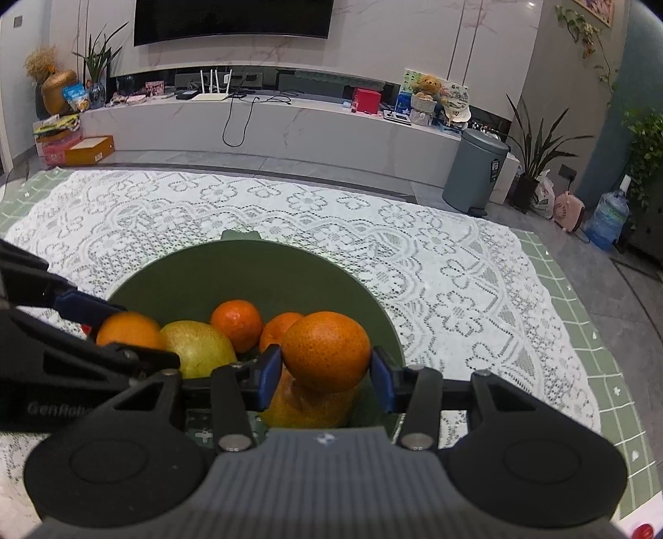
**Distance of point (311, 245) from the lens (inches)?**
Approximately 15 in

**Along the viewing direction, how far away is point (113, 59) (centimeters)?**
Approximately 136 cm

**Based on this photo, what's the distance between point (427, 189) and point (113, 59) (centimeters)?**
Approximately 230 cm

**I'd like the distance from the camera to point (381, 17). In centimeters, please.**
Approximately 123 cm

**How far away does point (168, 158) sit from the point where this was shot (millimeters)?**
Approximately 1515 mm

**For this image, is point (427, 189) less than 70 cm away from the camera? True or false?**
False

